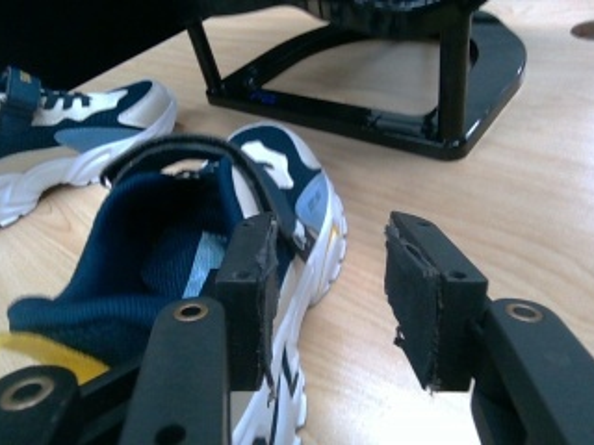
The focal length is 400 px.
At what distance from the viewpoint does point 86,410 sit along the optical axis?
0.194 feet

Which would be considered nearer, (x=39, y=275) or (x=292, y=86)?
(x=39, y=275)

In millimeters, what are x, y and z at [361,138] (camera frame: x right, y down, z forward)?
(49, -64, 307)

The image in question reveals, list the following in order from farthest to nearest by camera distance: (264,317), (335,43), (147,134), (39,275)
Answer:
1. (335,43)
2. (147,134)
3. (39,275)
4. (264,317)

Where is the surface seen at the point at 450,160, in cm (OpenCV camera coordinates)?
(10.2, -4.2, 26.9)

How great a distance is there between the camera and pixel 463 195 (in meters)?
0.244

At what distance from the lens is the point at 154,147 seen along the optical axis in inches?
6.22

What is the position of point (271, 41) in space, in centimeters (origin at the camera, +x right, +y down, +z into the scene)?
(-3.2, -23.0, 51.1)

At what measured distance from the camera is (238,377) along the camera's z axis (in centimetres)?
7.6

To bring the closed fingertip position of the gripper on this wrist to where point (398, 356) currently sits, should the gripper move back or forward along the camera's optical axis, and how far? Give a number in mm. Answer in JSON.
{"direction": "forward", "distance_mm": 67}

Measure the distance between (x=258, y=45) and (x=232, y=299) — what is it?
50.5 centimetres

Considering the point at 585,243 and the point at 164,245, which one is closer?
the point at 164,245

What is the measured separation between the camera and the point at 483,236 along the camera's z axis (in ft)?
0.715

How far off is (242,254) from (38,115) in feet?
1.009

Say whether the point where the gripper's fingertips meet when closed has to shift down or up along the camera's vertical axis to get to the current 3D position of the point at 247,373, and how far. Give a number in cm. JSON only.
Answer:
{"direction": "down", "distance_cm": 2.0}

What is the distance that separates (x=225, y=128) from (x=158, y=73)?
213mm

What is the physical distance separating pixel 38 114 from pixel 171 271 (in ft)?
0.763

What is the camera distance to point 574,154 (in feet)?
0.817

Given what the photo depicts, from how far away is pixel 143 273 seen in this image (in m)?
0.161

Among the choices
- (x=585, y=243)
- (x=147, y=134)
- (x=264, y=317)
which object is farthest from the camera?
(x=147, y=134)

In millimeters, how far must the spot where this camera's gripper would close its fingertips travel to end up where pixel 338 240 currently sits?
108

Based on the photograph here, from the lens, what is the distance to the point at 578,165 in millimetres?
241

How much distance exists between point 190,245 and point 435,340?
0.378ft

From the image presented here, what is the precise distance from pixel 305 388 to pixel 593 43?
0.379m

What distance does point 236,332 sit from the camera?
7.4cm

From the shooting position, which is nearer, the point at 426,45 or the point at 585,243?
the point at 585,243

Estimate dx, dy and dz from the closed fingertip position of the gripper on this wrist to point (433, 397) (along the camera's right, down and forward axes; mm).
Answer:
(47, 63, 51)
